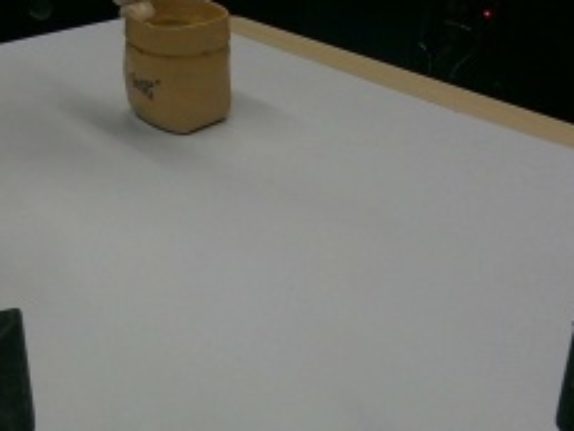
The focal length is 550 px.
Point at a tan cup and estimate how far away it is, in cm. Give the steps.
Location: (179, 63)
Opposite edges: (126, 65), (229, 65)
Size in the image = 229 - 126 = 103 px
Actual size ≈ 7.4 cm
Depth = focal length * actual size / size in the image = 550 * 7.4 / 103 = 39.5 cm
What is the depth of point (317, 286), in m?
0.277
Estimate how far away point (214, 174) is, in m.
0.363
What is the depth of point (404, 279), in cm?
28.2
